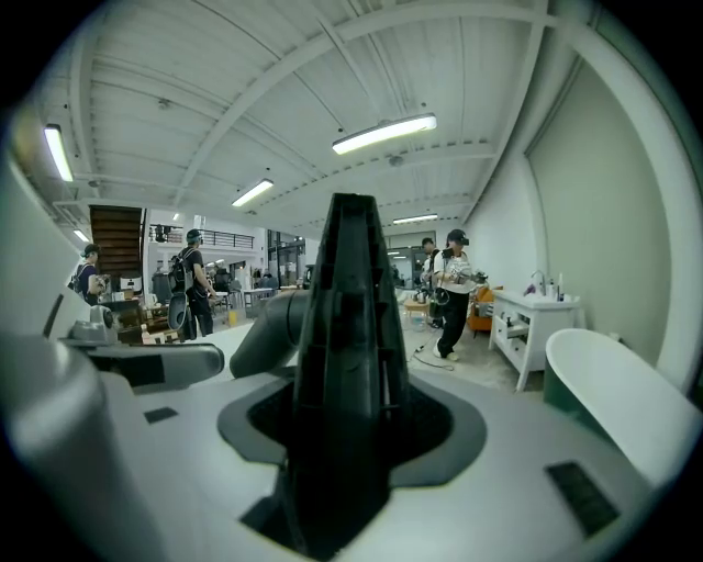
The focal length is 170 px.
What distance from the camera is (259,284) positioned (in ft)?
15.637

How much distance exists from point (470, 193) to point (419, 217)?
4.832 feet

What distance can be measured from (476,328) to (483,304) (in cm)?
41.0

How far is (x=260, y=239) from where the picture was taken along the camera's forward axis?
15.993 ft

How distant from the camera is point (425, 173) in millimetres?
2720

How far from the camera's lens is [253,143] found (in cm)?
163.7

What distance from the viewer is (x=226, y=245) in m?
4.416

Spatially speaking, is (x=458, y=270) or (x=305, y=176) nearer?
(x=458, y=270)

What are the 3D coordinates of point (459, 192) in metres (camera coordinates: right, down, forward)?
(2.592, -2.202, 3.330)

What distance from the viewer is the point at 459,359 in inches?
65.32

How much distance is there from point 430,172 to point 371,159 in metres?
1.216

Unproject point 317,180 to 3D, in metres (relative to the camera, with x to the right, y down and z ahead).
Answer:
(-0.678, -1.990, 2.880)

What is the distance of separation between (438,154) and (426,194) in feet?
5.865

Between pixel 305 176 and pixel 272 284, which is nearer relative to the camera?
pixel 305 176

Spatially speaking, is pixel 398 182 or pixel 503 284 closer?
pixel 503 284

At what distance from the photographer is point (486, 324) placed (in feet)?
6.814

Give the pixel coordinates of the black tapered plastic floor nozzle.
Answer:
(352, 307)

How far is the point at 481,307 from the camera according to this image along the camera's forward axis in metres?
2.051
